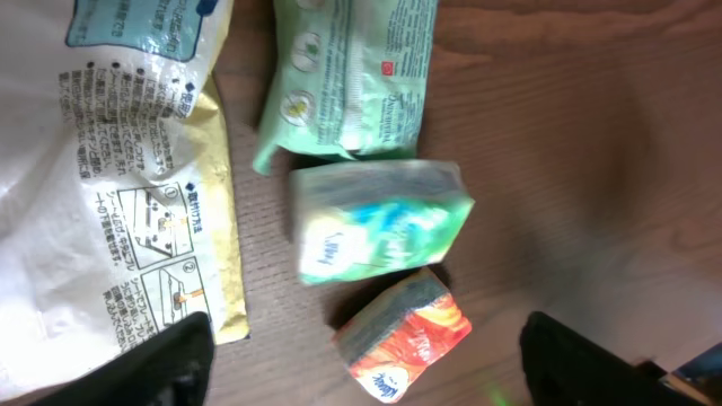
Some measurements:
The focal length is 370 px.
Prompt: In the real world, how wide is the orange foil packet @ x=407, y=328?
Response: 4.6 cm

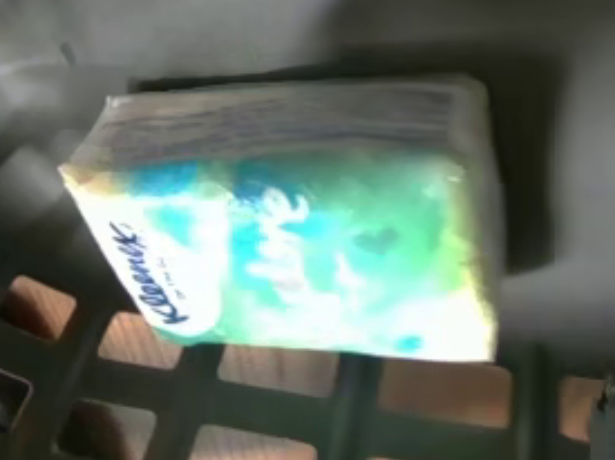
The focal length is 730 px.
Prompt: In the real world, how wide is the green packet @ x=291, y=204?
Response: 5.1 cm

